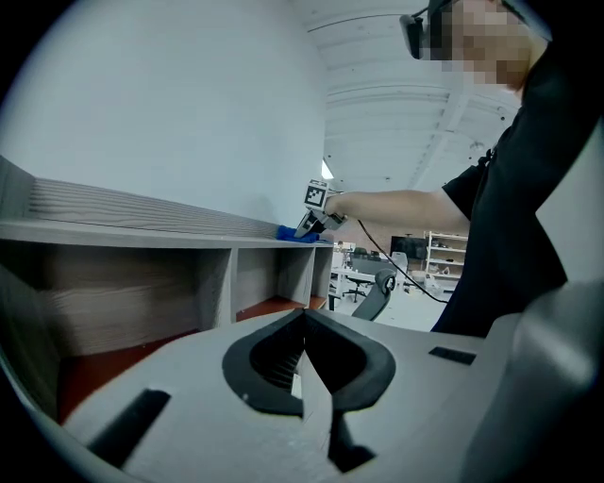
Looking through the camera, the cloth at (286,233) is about 482 mm away.
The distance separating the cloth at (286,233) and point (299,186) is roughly 262 mm.
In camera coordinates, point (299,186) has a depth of 618 mm.
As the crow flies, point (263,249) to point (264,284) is 121 mm.
